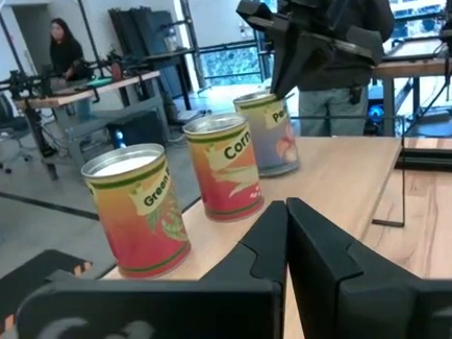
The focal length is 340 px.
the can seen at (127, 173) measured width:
6.0 centimetres.
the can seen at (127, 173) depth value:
25.4 centimetres.
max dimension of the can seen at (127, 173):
11.2 centimetres.
